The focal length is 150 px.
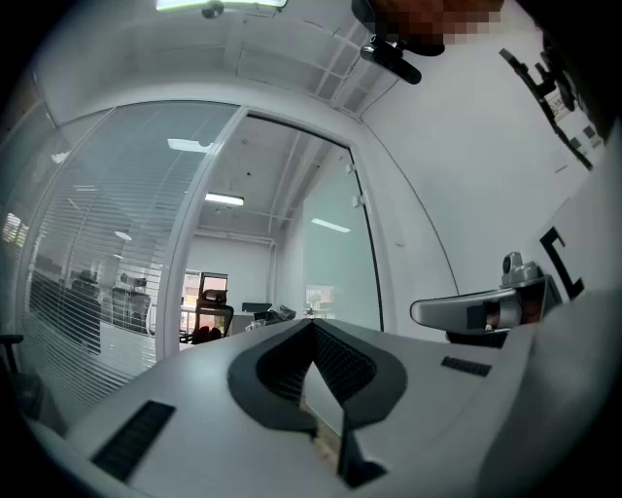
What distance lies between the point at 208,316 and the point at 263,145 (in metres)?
2.747

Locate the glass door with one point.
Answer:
(335,258)

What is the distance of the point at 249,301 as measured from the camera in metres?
3.615

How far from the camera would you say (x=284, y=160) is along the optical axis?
2.545m

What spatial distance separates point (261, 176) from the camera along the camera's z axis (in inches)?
113.26

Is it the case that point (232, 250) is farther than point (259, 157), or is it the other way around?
point (232, 250)

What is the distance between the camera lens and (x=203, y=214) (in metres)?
3.597

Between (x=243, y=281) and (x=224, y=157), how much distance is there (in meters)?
3.005

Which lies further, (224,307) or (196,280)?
(196,280)

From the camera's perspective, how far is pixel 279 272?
4156 millimetres

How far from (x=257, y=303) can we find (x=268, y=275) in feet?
2.754

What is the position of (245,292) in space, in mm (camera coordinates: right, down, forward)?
(-1756, 1165, 3644)

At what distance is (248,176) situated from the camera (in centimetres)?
285.1

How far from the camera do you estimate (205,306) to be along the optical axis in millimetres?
1391

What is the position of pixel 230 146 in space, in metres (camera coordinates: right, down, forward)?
(-1.469, -1.868, 2.170)

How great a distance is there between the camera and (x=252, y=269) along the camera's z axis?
390.0 centimetres

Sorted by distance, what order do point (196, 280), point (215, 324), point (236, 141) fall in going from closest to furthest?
point (215, 324)
point (236, 141)
point (196, 280)

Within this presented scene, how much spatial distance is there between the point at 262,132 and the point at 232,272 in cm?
333.8
